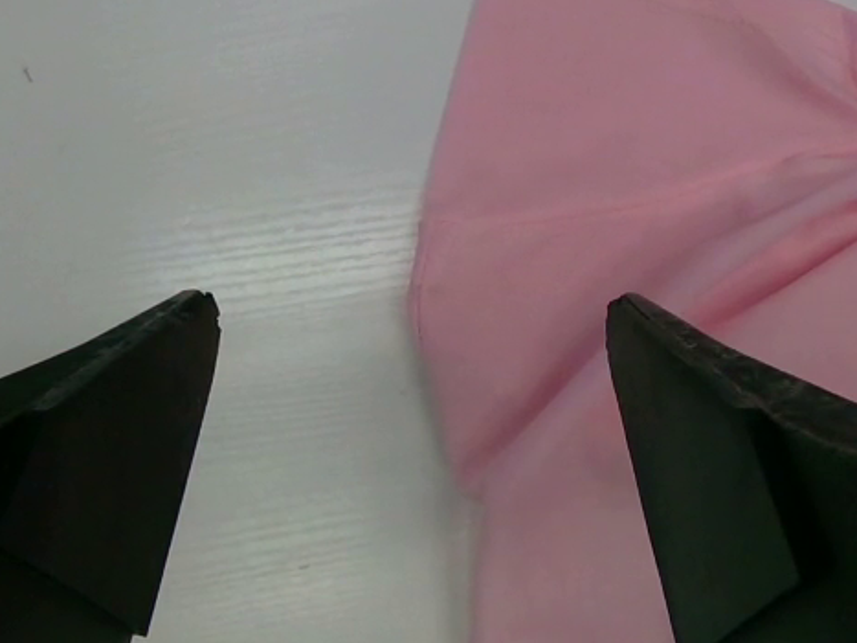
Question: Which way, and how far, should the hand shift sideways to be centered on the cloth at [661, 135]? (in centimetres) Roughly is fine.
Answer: 9 cm right.

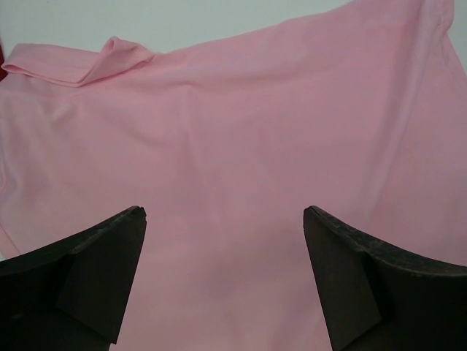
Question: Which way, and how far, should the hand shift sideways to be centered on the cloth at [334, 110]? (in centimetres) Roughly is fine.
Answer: 12 cm right.

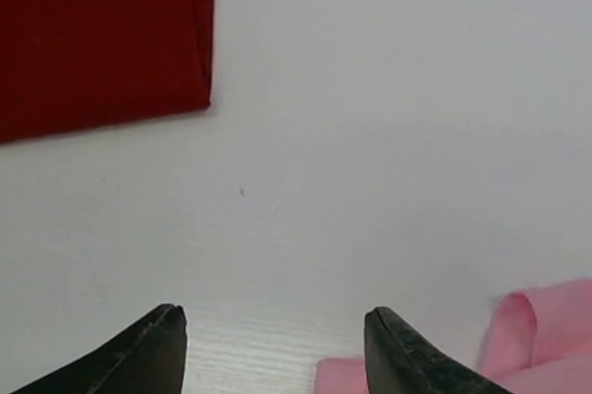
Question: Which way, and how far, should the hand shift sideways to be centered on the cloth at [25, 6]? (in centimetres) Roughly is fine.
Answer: 18 cm left.

